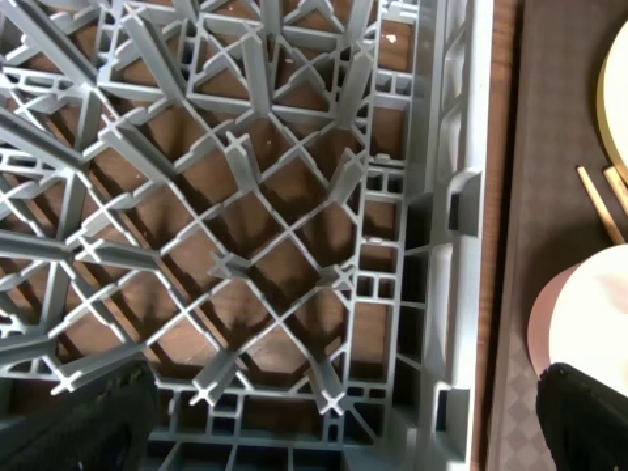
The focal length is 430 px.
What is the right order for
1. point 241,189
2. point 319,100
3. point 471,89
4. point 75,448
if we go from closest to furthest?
point 75,448 < point 471,89 < point 241,189 < point 319,100

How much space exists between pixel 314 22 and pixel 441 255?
0.597 feet

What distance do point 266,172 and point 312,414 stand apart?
152 millimetres

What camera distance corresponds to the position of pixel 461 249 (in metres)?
0.183

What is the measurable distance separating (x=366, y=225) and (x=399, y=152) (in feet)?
0.183

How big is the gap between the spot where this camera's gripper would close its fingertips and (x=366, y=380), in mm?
180

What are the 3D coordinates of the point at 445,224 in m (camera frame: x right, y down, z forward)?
(0.066, -0.006, 0.208)

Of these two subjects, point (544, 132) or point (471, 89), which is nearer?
point (471, 89)

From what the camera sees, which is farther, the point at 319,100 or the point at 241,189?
the point at 319,100

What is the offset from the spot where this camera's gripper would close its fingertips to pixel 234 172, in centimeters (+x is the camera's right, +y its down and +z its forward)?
(-4.6, -6.6, 12.5)

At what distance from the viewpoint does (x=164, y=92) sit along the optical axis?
26.0cm

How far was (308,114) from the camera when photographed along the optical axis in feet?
0.883

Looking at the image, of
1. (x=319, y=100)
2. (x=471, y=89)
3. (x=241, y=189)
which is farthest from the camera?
(x=319, y=100)

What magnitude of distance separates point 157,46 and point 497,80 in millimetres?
226

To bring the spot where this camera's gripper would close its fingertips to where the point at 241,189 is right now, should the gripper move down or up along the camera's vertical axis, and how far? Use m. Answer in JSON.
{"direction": "up", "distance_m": 0.062}

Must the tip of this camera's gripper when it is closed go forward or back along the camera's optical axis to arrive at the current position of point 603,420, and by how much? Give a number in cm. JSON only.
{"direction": "back", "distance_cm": 2.7}

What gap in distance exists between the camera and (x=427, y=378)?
0.681 ft

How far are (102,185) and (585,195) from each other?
325 mm

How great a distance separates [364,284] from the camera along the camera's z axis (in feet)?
0.874

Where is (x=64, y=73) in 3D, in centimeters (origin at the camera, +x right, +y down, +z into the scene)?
(-14.1, -9.2, 25.0)

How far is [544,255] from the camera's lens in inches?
11.10

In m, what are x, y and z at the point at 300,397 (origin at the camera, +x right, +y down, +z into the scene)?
(-0.008, 0.096, 0.253)

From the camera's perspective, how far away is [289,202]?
276 mm

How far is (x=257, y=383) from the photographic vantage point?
26.3 cm

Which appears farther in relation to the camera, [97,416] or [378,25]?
[378,25]

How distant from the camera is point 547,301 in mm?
251

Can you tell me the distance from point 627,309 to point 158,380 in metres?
0.274
